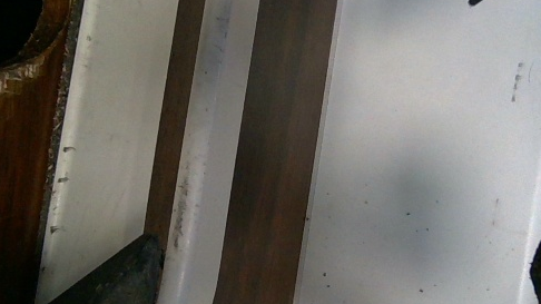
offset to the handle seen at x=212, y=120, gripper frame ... left: 3.0 cm; up: 2.8 cm; forward: 1.1 cm
